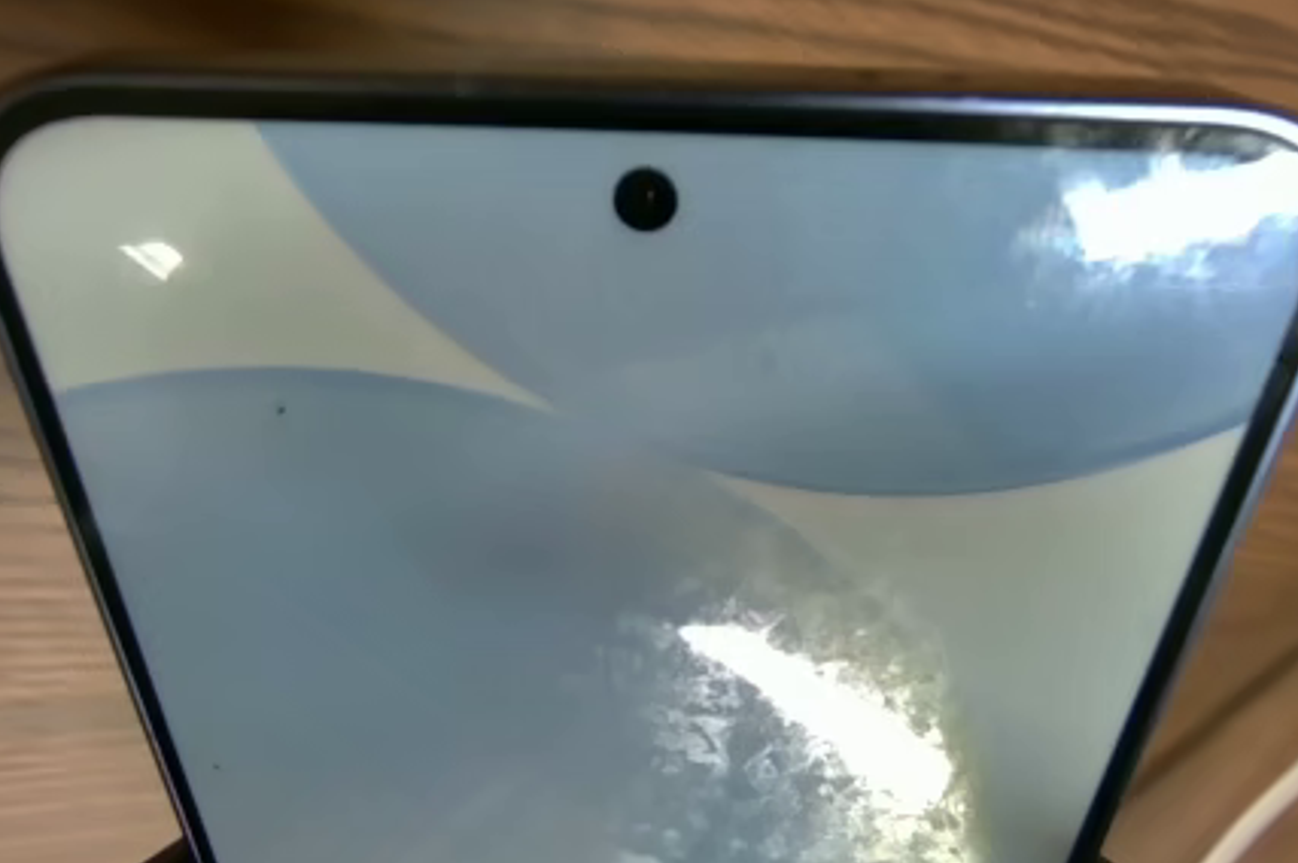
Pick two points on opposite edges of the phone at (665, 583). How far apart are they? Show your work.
Real span ≈ 7.8 cm
Endpoints: (91, 577), (1209, 589)
Span in the image = √((1209 - 91)² + (589 - 577)²) = 1118 px
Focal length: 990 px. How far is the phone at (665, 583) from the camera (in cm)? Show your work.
Distance from the camera = focal length × real span / span in the image = 990 × 7.8 / 1118 = 6.9 cm
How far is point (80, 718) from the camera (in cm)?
18.0
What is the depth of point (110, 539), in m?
0.07
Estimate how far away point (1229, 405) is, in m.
0.06
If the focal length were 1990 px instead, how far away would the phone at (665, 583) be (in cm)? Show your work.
Distance from the camera = focal length × real span / span in the image = 1990 × 7.8 / 1118 = 13.9 cm
